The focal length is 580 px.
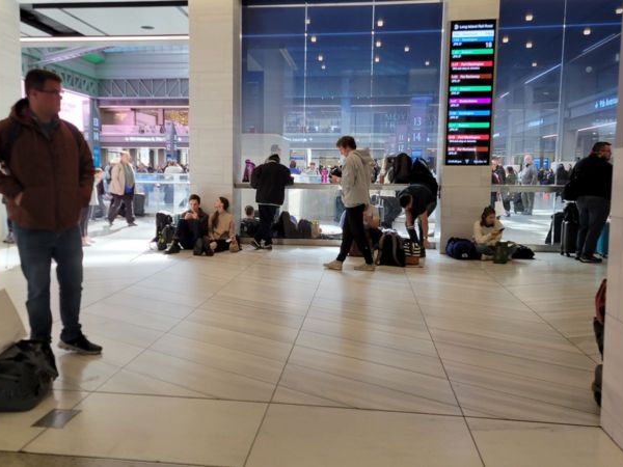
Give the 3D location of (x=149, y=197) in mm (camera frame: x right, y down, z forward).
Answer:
(-4637, -1022, 16242)

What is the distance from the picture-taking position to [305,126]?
11.3 metres

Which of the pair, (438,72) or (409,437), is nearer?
(409,437)

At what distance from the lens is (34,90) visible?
348cm

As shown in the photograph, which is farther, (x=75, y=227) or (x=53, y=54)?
(x=53, y=54)

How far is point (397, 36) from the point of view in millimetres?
10944

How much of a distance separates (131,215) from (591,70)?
10123 millimetres

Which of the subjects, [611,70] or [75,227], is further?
[611,70]

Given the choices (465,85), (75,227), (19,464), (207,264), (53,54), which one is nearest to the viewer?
(19,464)

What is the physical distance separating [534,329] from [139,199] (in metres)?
13.0

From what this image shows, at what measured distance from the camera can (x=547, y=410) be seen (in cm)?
322

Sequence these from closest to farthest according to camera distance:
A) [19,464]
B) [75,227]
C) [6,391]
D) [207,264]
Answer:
1. [19,464]
2. [6,391]
3. [75,227]
4. [207,264]

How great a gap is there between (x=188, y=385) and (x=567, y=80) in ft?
32.5

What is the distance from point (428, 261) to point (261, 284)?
3.23 meters

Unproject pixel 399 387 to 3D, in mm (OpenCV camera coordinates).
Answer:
(528, 932, 3506)

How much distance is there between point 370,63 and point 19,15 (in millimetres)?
6780

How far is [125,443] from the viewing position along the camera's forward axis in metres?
2.66

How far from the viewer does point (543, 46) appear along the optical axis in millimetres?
10734

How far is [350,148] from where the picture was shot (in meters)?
7.78

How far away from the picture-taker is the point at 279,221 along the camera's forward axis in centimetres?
1071

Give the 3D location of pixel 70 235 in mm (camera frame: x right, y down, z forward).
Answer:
(-1615, 10, 3787)

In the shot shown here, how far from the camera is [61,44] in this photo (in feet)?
43.1

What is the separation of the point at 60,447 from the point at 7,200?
1.68 m
